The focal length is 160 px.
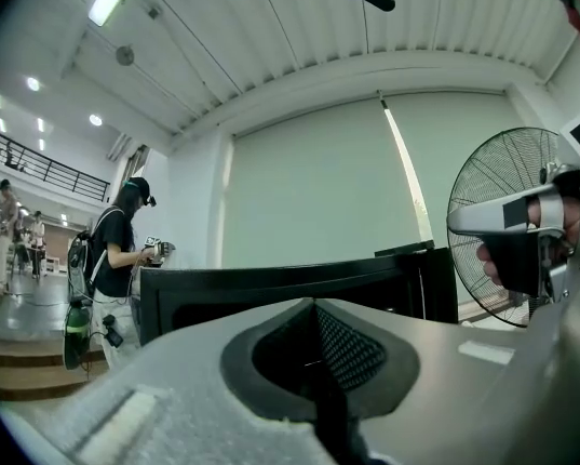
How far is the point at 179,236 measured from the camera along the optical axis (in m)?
1.658

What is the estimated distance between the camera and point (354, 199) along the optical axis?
116.9 centimetres

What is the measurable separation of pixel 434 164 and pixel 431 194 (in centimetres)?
26.8

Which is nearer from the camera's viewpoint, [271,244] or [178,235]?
[271,244]

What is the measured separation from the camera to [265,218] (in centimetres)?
146.3

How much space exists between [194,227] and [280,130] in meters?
1.353

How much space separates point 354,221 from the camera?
114.9cm

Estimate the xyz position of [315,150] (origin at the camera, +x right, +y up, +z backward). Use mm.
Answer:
(226, 747, -1366)

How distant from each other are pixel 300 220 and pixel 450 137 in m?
1.537

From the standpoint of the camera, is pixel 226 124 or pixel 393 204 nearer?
pixel 393 204

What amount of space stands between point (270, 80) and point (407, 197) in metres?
1.840

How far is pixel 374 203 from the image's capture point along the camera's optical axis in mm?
1104

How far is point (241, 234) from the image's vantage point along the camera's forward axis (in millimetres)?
1545

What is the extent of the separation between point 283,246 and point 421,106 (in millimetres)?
1881

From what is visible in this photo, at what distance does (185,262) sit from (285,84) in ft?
6.834

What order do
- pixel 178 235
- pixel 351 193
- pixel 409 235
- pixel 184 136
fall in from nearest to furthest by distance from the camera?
pixel 409 235 → pixel 351 193 → pixel 178 235 → pixel 184 136

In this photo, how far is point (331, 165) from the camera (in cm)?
128.4

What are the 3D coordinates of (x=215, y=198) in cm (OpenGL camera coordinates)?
(-76.8, 33.9, -159.5)

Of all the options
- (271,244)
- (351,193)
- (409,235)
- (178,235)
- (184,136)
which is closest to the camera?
(409,235)

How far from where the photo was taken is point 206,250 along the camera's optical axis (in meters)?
1.451

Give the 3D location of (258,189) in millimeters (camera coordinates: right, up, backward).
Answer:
(-309, 412, -1548)

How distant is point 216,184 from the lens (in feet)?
5.310

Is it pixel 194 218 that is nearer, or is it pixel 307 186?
pixel 307 186
